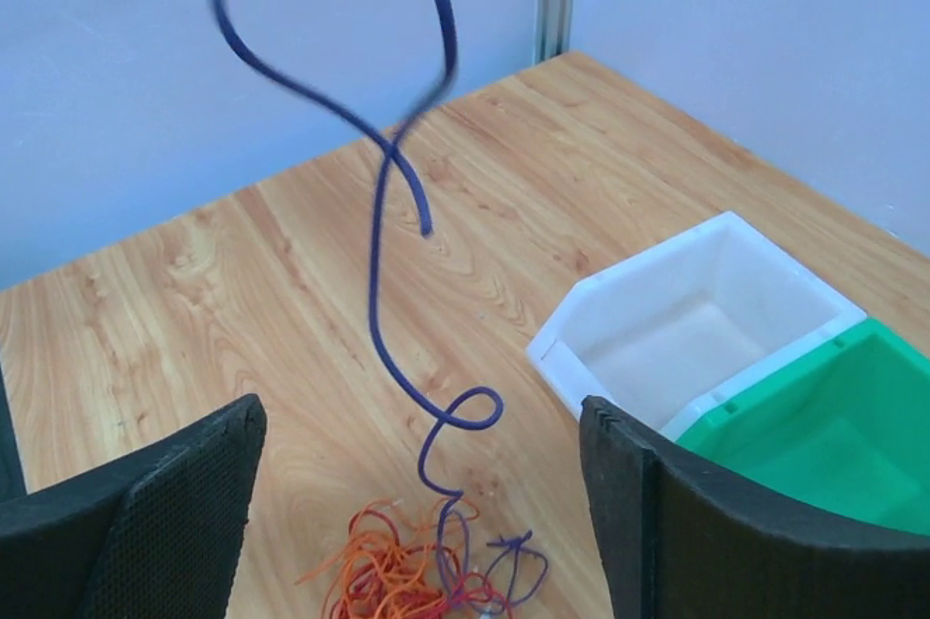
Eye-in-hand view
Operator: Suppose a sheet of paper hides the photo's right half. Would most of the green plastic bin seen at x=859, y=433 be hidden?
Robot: Yes.
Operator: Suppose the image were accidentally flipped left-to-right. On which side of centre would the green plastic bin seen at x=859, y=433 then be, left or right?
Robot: Left.
